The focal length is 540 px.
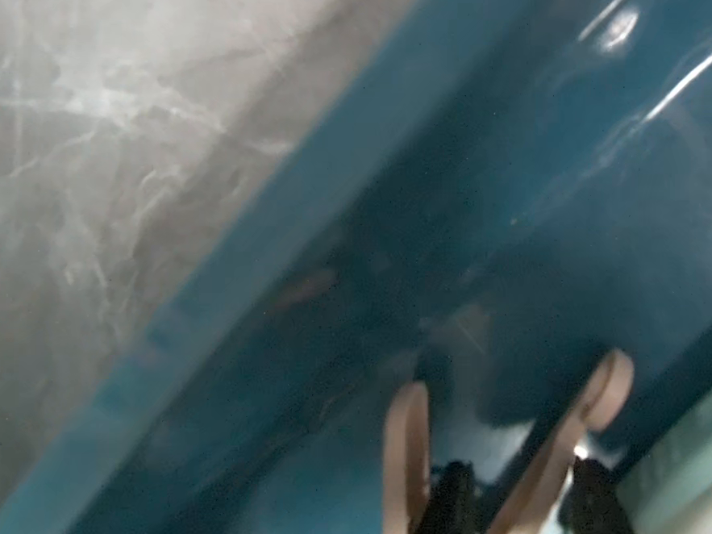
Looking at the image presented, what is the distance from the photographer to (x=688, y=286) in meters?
0.084

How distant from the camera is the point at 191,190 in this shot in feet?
0.410

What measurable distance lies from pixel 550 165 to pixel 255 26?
6.2cm

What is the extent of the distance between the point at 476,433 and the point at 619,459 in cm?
2.7

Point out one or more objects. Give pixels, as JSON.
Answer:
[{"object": "dark teal tray", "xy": [544, 114]}]

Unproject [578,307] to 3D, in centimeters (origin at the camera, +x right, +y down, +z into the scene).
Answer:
(4.0, 0.7, 9.3)

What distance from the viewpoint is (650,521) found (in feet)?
0.286

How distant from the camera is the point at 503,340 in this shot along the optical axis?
0.101 metres

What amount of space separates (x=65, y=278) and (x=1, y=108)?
1.45 inches

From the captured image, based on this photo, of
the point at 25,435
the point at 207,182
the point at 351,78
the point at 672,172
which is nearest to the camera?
the point at 672,172

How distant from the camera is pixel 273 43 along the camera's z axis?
10.7cm

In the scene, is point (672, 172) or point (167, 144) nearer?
point (672, 172)

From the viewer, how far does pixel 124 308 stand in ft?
0.465

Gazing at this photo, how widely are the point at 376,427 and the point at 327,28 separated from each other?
74 mm

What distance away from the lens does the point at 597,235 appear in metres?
0.088

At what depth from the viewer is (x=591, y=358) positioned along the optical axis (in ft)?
0.311

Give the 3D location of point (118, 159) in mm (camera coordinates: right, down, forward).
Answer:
(-47, -22, 131)

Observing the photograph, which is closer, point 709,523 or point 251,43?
point 709,523
